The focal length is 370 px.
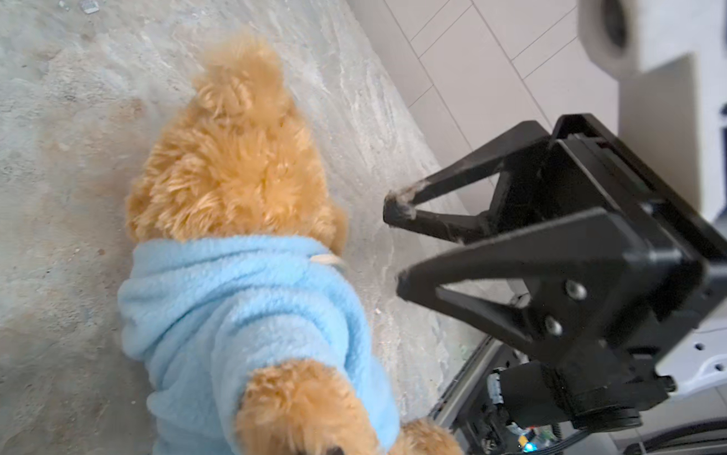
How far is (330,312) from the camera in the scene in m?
0.145

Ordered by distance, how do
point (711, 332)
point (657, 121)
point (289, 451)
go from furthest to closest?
point (711, 332) → point (657, 121) → point (289, 451)

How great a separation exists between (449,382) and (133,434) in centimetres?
32.0

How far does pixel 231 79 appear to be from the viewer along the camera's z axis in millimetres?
148

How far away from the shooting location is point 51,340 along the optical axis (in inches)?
6.45

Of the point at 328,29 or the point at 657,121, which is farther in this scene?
the point at 328,29

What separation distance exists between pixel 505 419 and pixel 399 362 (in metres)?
0.153

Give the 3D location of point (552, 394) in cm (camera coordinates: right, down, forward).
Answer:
(19.3, 16.4, 40.4)

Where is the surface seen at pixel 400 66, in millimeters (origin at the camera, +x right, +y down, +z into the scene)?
(69, -305, 806)

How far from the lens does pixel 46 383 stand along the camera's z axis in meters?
0.155

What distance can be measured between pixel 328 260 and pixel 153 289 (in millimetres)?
73

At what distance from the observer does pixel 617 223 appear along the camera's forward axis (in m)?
0.135

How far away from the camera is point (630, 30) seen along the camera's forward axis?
0.119m

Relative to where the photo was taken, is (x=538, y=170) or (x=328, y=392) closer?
(x=328, y=392)

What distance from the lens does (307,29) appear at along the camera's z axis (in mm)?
569

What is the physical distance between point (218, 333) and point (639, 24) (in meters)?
0.152

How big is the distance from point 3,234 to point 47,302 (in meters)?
0.040

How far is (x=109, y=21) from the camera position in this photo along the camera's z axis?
11.40 inches

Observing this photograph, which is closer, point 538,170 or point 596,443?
point 538,170

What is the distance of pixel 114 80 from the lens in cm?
26.7

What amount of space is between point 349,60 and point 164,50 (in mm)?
362

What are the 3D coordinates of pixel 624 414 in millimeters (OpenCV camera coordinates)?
(244, 166, 373)

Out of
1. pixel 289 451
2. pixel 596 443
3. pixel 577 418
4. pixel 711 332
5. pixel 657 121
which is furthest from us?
pixel 596 443
